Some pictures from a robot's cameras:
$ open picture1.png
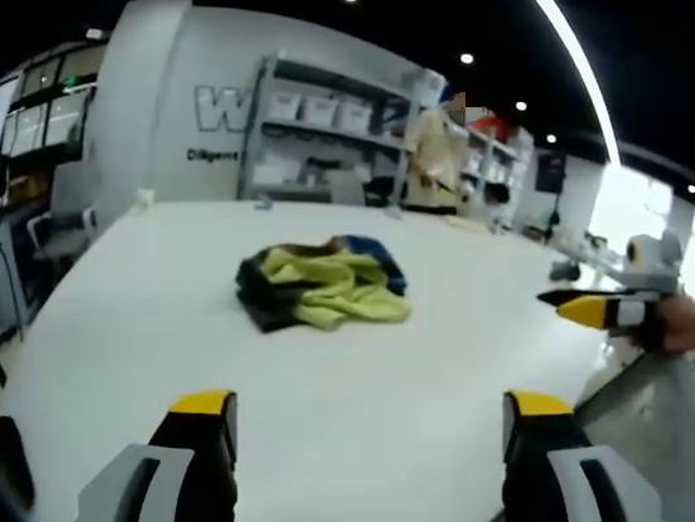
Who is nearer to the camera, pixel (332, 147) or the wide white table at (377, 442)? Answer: the wide white table at (377, 442)
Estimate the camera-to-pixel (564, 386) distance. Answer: Around 0.266 m.
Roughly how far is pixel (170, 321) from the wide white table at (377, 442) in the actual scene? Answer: Roughly 0.286 m.
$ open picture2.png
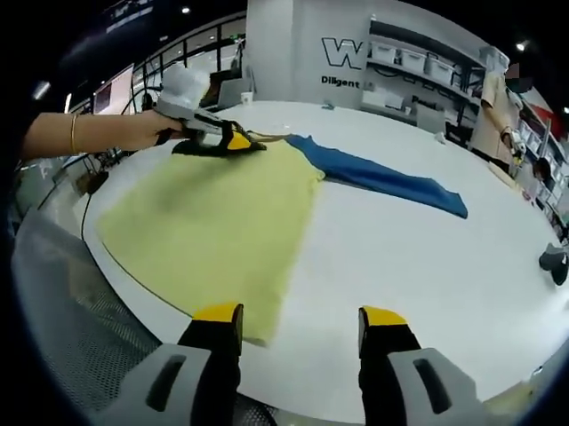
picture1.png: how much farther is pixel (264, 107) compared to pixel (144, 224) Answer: Roughly 1.204 m.
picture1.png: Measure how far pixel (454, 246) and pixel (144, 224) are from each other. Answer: Somewhere around 1.025 m.
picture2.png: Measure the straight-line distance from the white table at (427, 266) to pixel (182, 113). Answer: Straight line: 0.373 m.
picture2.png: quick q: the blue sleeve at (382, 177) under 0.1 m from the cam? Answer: No
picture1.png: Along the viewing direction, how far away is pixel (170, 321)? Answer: It's about 0.293 m away.
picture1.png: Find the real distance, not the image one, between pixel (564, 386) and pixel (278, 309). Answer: About 0.423 m.
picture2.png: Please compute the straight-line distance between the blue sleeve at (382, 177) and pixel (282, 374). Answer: Looks like 0.320 m.
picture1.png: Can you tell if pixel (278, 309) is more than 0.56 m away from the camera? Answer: No
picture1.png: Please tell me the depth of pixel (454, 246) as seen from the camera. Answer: Close to 0.912 m.
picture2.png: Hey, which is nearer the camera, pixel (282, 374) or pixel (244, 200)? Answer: Pixel (282, 374) is closer.
